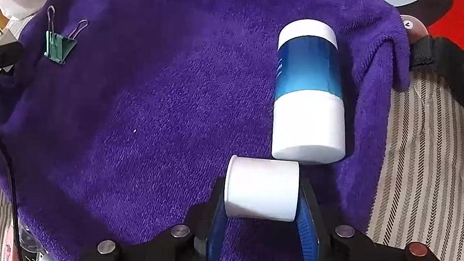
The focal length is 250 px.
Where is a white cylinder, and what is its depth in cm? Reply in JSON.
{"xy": [260, 188], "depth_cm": 9.9}
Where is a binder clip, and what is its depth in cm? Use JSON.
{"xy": [60, 45], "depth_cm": 15.8}
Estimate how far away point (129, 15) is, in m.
0.180
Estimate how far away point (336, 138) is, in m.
0.101
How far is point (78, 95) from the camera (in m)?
0.152
